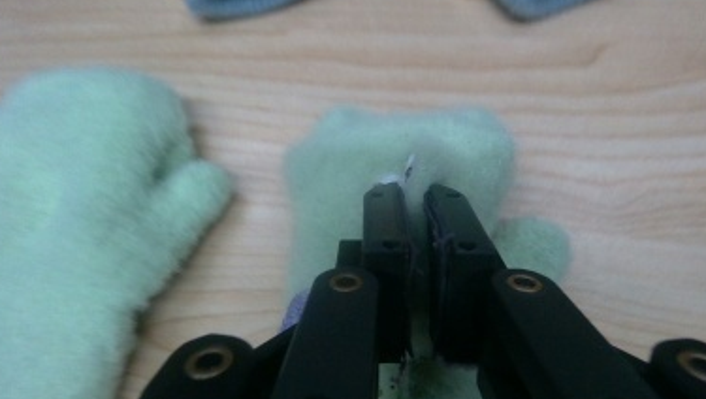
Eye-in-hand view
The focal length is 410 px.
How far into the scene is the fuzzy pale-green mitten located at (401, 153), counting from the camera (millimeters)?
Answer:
I'd estimate 86 mm.
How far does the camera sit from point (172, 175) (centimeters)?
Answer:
Point (172, 175) sits about 13.4 cm away.
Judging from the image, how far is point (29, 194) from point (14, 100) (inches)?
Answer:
Straight line: 1.4 in.
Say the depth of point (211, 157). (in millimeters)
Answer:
Approximately 154 mm.
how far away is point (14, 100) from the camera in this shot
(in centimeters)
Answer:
That's 14.1 cm.
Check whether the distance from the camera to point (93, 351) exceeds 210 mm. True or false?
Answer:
False
